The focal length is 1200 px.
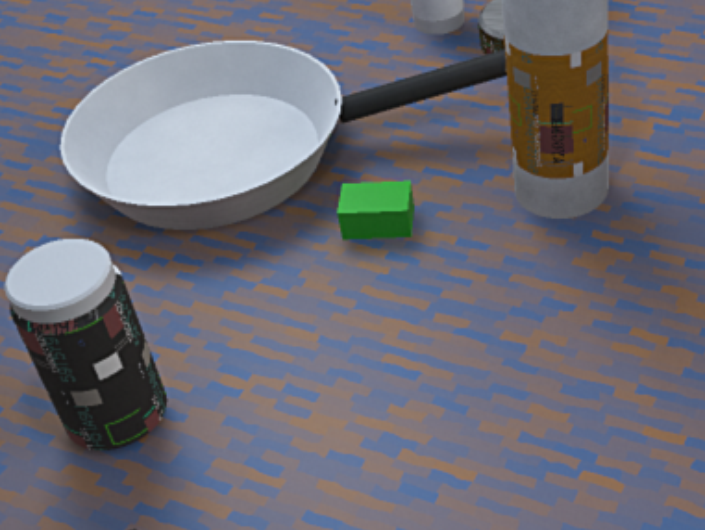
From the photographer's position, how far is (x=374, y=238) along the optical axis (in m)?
0.957

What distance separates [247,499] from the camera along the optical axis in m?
0.781

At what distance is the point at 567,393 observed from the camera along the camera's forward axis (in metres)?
0.806

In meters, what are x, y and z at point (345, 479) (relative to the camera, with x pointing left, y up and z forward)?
(0.005, -0.139, 0.781)

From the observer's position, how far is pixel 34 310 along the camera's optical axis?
29.26 inches

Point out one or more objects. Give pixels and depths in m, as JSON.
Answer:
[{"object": "pan", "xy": [226, 128], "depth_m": 1.094}]

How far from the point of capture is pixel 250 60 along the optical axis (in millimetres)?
1123

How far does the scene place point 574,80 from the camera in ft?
2.816

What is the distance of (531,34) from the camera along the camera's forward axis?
2.753 ft

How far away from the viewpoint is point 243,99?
1127mm
